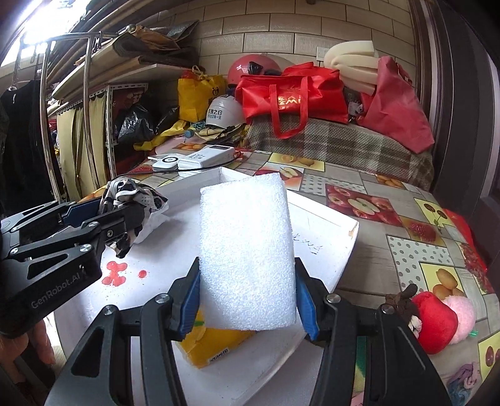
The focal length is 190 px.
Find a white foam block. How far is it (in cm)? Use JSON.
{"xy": [247, 269], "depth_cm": 9.4}
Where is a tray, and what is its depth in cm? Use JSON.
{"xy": [325, 234], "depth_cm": 23.6}
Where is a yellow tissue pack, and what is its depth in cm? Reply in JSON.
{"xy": [205, 344], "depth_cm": 9.8}
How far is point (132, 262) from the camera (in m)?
0.182
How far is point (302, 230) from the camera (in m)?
0.250
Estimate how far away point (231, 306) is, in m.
0.089
